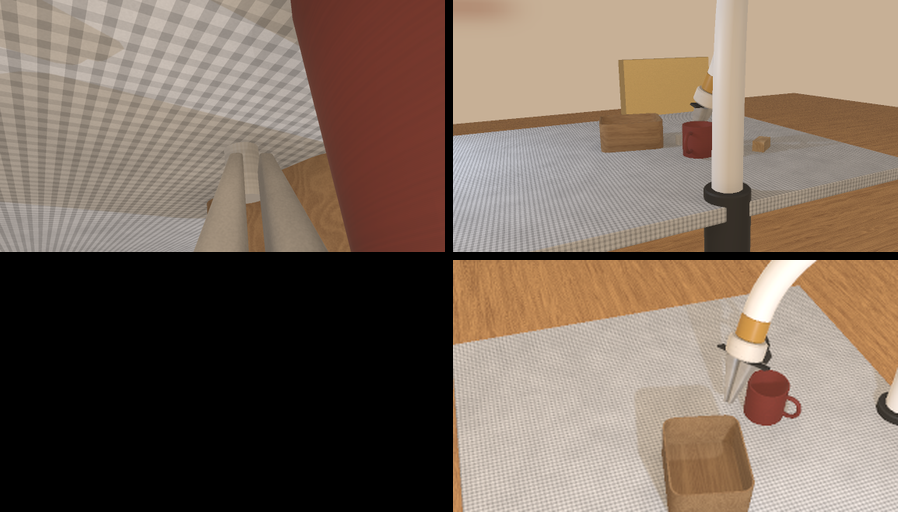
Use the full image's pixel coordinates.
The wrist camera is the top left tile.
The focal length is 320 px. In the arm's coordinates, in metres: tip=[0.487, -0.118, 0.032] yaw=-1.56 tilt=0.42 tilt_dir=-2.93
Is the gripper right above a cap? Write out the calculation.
Cap: at (249, 167)
Going straight down, the gripper lands at: (242, 100)
Offset right in the image ≈ 0.005 m
Offset up in the image ≈ -0.042 m
Image right, in the arm's axes = (cos(yaw), sin(yaw)) = (cos(-1.56), sin(-1.56)) = (0.011, -1.000)
Image up, in the arm's axes = (-sin(yaw), cos(yaw)) = (1.000, 0.011)
Move = offset right × image right + offset up × image up = 0.005 × (0.011, -1.000) + (-0.042) × (1.000, 0.011) = (-0.042, -0.005) m
Target = tip + move = (0.487, -0.118) + (-0.042, -0.005) = (0.445, -0.123) m
Distance to move = √((-0.042)² + (-0.005)²) = 0.042 m
Lined up (within 0.02 m)? 0.042 ≥ 0.02, so no
